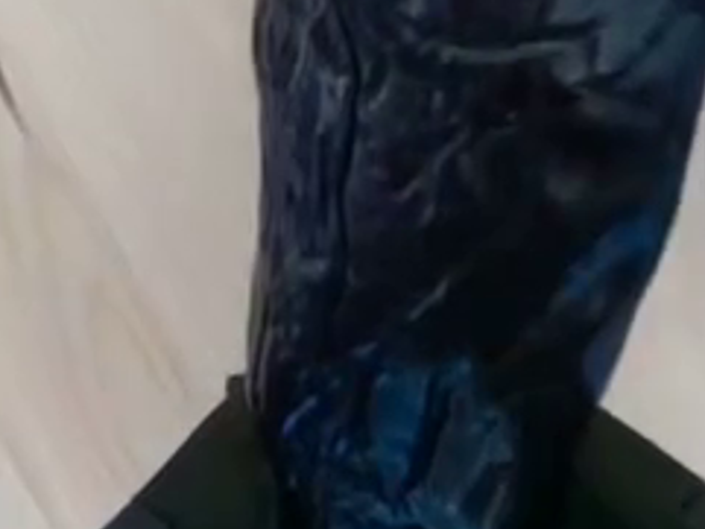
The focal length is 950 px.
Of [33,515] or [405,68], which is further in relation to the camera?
[33,515]

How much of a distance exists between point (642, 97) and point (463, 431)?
3.1cm

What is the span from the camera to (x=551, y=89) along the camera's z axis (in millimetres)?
71

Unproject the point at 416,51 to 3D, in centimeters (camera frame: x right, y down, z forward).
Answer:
(0.5, -1.6, 7.1)

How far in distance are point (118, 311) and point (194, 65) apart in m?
0.06

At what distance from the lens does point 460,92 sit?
0.235 feet

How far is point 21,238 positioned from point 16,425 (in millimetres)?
43

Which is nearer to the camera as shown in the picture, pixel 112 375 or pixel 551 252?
pixel 551 252

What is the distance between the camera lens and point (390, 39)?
0.234 feet

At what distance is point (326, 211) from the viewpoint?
77 millimetres

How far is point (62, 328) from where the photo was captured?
0.666 feet

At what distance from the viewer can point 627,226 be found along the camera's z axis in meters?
0.08

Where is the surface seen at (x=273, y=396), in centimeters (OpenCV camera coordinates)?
(-0.7, 1.2, 8.5)

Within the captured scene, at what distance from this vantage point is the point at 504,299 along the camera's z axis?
0.08 m

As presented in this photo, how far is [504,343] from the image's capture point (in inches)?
3.13

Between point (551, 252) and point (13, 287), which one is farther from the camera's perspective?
point (13, 287)

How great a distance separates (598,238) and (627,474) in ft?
0.06
